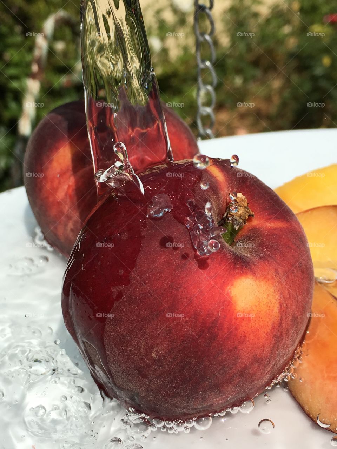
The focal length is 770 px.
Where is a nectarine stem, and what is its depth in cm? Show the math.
Pixel: (235, 216)
Edge pixels: (227, 243), (242, 193)
Size in pixels = √((242 − 227)² + (243 − 193)²) = 52 px
True size ≈ 1.4 cm
Distance = focal length × true size ÷ size in pixels = 770 × 1.4 ÷ 52 = 20.7 cm
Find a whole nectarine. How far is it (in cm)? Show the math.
Pixel: (187, 292)
Edge pixels: (107, 393), (270, 190)
Size in pixels = √((270 − 107)² + (393 − 190)²) = 260 px
True size ≈ 6.7 cm
Distance = focal length × true size ÷ size in pixels = 770 × 6.7 ÷ 260 = 19.8 cm
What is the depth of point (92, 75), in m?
0.24
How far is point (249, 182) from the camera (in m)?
0.22
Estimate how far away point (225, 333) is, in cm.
19.2
